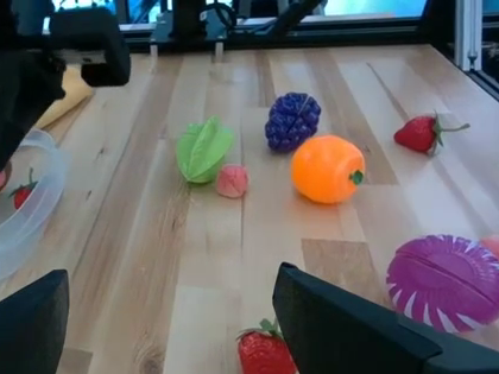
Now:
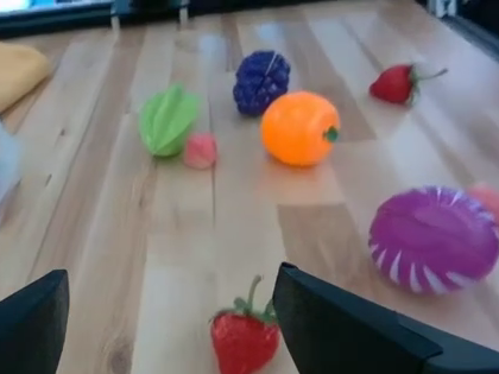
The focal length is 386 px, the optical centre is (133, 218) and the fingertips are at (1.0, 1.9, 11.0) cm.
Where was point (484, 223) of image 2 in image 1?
[495, 273]
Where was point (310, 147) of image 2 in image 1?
[337, 188]
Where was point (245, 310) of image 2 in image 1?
[271, 331]
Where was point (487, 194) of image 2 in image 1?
out of view
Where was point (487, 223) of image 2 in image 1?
[498, 273]
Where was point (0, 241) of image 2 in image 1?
[44, 248]
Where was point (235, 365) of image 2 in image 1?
out of view
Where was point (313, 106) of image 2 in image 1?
[341, 150]
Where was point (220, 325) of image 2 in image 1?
[248, 342]
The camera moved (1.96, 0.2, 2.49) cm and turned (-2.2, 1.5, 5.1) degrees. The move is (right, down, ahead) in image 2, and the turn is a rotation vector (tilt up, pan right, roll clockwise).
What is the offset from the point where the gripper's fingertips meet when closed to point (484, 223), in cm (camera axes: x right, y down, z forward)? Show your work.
Same point in image 1: (495, 273)
Lens distortion: small
Corrected for the turn = (495, 273) rotated by (2.2, -1.5, -5.1) degrees = (478, 226)
Disparity in x = 478 - 484 = -6 px, too small to triangulate
Estimated depth: about 17.9 cm
Right of the camera: about 16.5 cm
Down from the camera: about 0.3 cm
From the fingertips = (right, down, depth) - fingertips = (16.5, 0.3, 17.9) - (1.0, 1.9, 11.0) = (15.5, -1.6, 6.9) cm
If I closed now, would that point be between the fingertips? no
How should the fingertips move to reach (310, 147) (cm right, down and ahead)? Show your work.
Same point in image 1: (337, 188)
Lens distortion: small
Corrected for the turn = (337, 188) rotated by (2.2, -1.5, -5.1) degrees = (321, 156)
Disparity in x = 321 - 310 = 11 px
Pixels from centre = 321 - 133 = 188 px
Depth = (focal length * move right - pixels from centre * move ahead) / disparity = (386 * 1.96 - 188 * 2.49) / 11 = (756.56 - 468.12) / 11 = 288.44 / 11 = 26.2 cm
Right of the camera = (x - centre x) * depth / focal length = (310 - 133) * 26.2 / 386 = 12.0 cm
Down from the camera = (y - centre y) * depth / focal length = (147 - 218) * 26.2 / 386 = -4.8 cm
From the fingertips = (right, down, depth) - fingertips = (12.0, -4.8, 26.2) - (1.0, 1.9, 11.0) = (11.0, -6.7, 15.2) cm
If I closed now, would that point be between the fingertips? no
